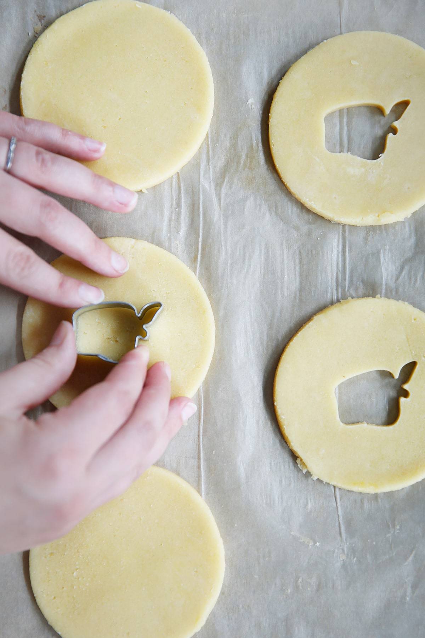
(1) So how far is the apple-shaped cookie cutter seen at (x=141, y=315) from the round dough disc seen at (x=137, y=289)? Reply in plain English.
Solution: The apple-shaped cookie cutter seen at (x=141, y=315) and the round dough disc seen at (x=137, y=289) are 1.6cm apart.
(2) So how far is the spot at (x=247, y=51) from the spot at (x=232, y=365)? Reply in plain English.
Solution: The spot at (x=247, y=51) and the spot at (x=232, y=365) are 17.4cm apart.
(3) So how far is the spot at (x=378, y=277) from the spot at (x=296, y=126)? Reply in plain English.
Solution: The spot at (x=378, y=277) and the spot at (x=296, y=126) are 9.3cm apart.
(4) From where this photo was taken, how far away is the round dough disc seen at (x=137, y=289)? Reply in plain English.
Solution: Looking through the camera, the round dough disc seen at (x=137, y=289) is about 36.4cm away.
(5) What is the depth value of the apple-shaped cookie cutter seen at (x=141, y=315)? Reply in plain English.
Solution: From the viewpoint of this photo, the apple-shaped cookie cutter seen at (x=141, y=315) is 35.7cm away.
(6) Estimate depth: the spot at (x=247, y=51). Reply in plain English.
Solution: Relative to the camera, the spot at (x=247, y=51) sits at a depth of 38.9cm.
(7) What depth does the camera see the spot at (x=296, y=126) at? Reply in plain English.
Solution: The camera sees the spot at (x=296, y=126) at a depth of 37.8cm.
